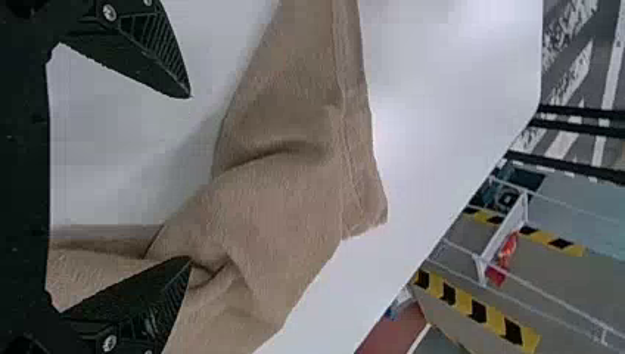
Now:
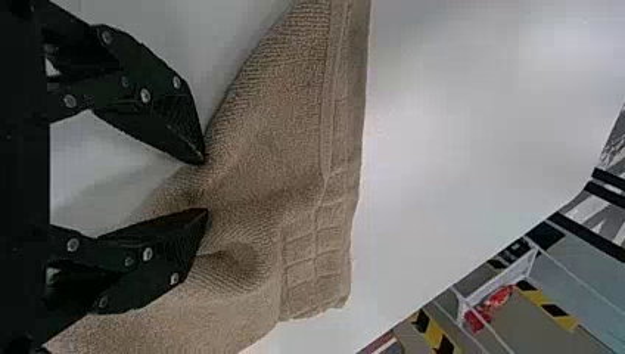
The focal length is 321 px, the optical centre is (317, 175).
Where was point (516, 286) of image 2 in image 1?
[520, 233]
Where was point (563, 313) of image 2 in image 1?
[568, 243]
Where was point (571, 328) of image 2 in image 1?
[579, 253]
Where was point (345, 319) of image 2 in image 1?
[390, 248]
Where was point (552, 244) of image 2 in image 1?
[538, 185]
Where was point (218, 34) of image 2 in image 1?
[261, 14]
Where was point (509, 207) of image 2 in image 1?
[486, 126]
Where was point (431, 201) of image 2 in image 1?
[426, 127]
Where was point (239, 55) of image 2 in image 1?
[275, 27]
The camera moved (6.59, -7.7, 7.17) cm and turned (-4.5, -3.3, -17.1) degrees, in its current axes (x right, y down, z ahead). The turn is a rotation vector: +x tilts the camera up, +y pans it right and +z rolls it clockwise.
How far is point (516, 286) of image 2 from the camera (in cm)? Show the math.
Match in image 1: (520, 233)
Lens distortion: small
Corrected for the turn = (520, 233) rotated by (4.5, 3.3, 17.1) degrees = (519, 270)
Parallax in y = 270 − 286 = -16 px
Pixels from centre = 270 − 175 = 95 px
Depth = (focal length × move down − pixels from centre × move ahead) / parallax = (321 × (-7.7) − 95 × 7.17) / (-16) = (-2471.7 − 681.15) / (-16) = -3152.85 / (-16) = 197.1 cm
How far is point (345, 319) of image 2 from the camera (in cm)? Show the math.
Match in image 1: (390, 248)
Lens distortion: small
Corrected for the turn = (390, 248) rotated by (4.5, 3.3, 17.1) degrees = (387, 244)
Parallax in y = 244 − 319 = -75 px
Pixels from centre = 244 − 175 = 69 px
Depth = (focal length × move down − pixels from centre × move ahead) / parallax = (321 × (-7.7) − 69 × 7.17) / (-75) = (-2471.7 − 494.73) / (-75) = -2966.43 / (-75) = 39.6 cm
